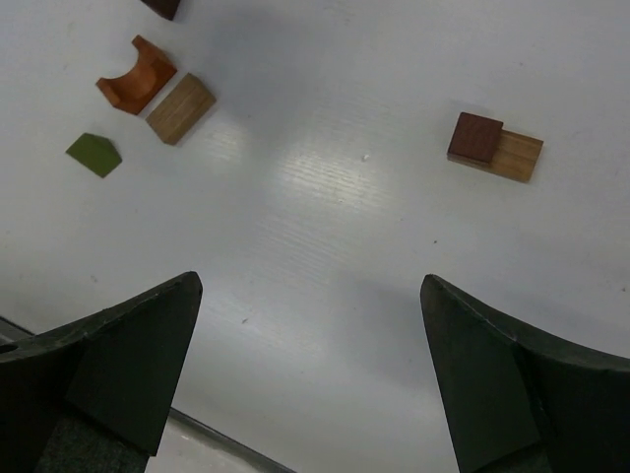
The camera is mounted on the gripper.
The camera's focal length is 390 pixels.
> Seen from the camera, to align the gripper with the tan rectangle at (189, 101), should I move the tan rectangle right or left?
right
> Answer false or true: the tan rectangle is to the right of the dark brown cube at (477, 133).
false
